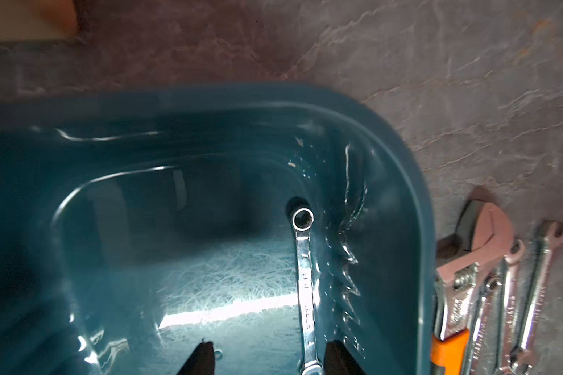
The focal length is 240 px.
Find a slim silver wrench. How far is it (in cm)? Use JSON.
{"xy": [553, 233], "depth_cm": 17.5}
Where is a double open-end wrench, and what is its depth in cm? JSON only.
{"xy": [503, 374], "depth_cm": 20.2}
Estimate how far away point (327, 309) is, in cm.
14.8
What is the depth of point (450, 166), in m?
0.151
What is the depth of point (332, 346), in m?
0.089
